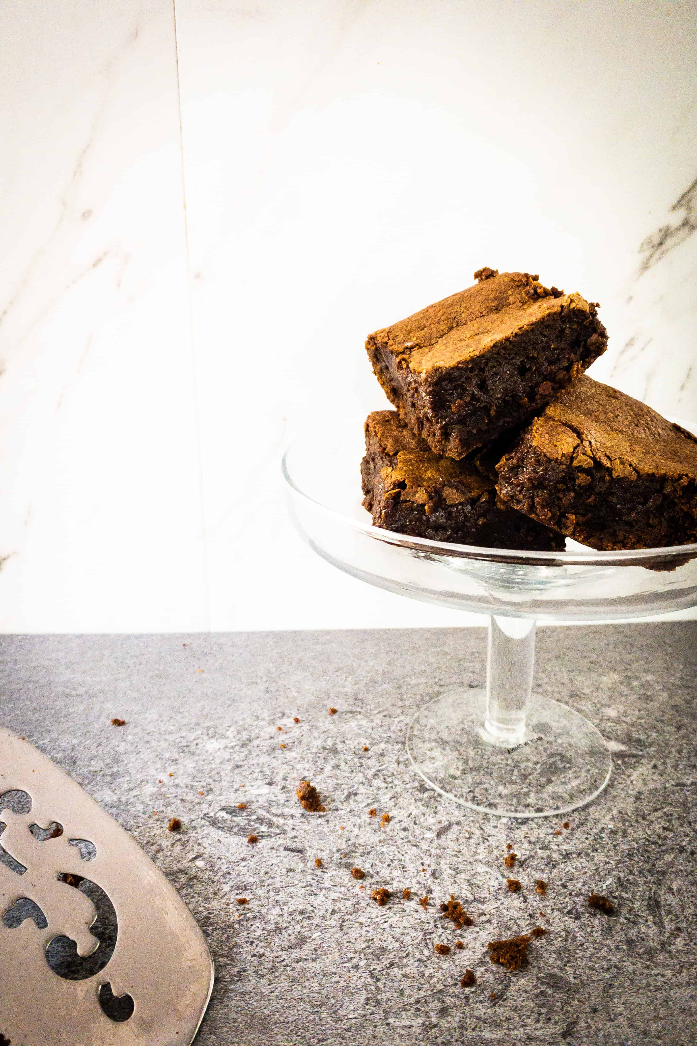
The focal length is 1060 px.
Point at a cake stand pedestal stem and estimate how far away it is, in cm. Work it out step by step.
Location: (509, 679)
Edge pixels: (503, 747), (513, 617)
Apparent size = √((513 − 503)² + (747 − 617)²) = 130 px
True size ≈ 4.6 cm
Distance = focal length × true size ÷ apparent size = 1060 × 4.6 ÷ 130 = 37.5 cm
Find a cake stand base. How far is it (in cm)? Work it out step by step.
Location: (509, 763)
Edge pixels: (406, 740), (609, 773)
Apparent size = √((609 − 406)² + (773 − 740)²) = 206 px
True size ≈ 7.3 cm
Distance = focal length × true size ÷ apparent size = 1060 × 7.3 ÷ 206 = 37.6 cm
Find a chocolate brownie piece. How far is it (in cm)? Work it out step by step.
Location: (485, 359)
Edge pixels: (389, 399), (594, 313)
Apparent size = √((594 − 389)² + (399 − 313)²) = 222 px
True size ≈ 6.6 cm
Distance = focal length × true size ÷ apparent size = 1060 × 6.6 ÷ 222 = 31.5 cm
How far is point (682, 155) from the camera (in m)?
0.412
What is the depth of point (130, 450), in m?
0.443
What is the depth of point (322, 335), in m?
0.430
